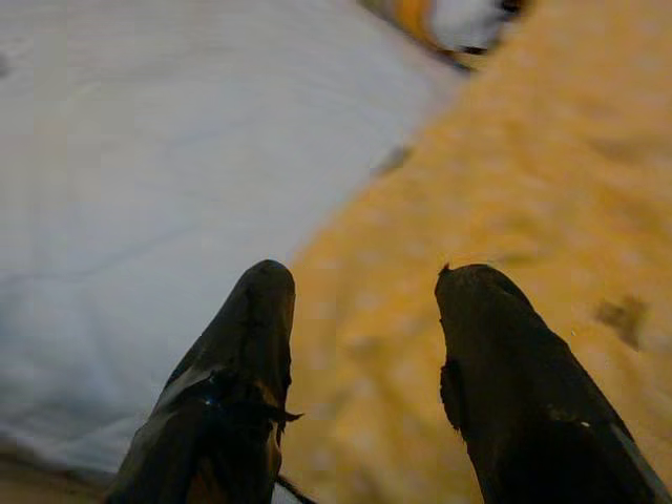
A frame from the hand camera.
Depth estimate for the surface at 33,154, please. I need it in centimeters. 34.2 centimeters
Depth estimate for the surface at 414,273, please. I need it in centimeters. 24.7 centimeters
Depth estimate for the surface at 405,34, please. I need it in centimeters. 45.3 centimeters
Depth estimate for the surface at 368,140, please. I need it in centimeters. 34.6 centimeters
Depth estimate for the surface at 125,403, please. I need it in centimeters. 25.0 centimeters
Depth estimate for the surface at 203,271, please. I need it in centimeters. 27.5 centimeters
